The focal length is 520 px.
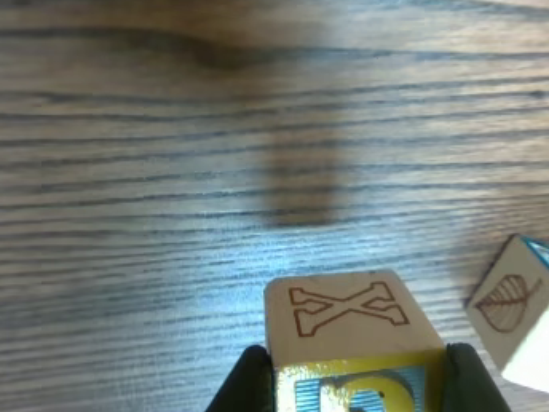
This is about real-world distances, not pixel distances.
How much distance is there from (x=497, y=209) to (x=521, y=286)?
0.02m

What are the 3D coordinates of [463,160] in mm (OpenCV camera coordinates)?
(52, -12, 136)

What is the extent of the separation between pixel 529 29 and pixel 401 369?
90 mm

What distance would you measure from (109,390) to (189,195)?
70mm

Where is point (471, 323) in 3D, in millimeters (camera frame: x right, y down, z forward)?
(64, 38, 161)

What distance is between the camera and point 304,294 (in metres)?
0.10

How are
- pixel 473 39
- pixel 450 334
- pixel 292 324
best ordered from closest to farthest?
pixel 292 324, pixel 473 39, pixel 450 334

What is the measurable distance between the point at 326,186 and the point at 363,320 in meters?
0.05

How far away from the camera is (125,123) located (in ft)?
0.42

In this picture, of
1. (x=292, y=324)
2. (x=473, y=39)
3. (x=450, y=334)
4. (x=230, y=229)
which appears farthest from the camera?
(x=450, y=334)

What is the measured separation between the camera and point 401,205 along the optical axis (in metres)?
0.14

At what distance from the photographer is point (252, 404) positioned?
2.89 inches

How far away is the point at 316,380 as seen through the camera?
3.12 inches

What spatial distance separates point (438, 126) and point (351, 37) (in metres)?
0.03

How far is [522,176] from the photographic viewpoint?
0.453 feet

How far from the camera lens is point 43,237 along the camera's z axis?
0.14 meters

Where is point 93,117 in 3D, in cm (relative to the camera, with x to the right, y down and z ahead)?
(-4.1, -2.1, 12.7)

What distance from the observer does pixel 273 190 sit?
137mm

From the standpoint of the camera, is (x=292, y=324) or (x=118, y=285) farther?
(x=118, y=285)

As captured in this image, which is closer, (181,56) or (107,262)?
(181,56)

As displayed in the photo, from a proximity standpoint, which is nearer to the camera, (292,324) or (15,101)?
(292,324)

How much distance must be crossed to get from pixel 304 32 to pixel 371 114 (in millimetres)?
26

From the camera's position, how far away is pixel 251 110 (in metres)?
0.13
